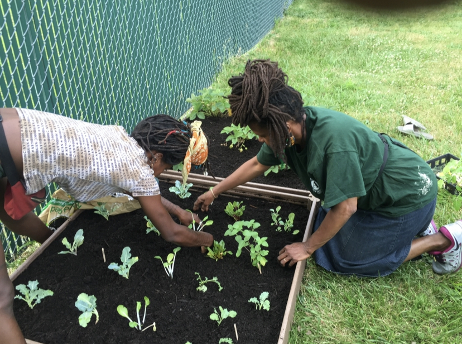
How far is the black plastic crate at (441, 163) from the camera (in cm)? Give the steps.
Opposite edges: (429, 159), (454, 194)
Physical span ≈ 36.8 cm
Span in pixels = sqrt((454 - 429)^2 + (194 - 159)^2) = 43 px
Focal length ≈ 380 px
Distance from the camera = focal length * physical span / span in pixels = 380 * 36.8 / 43 = 325.2 cm
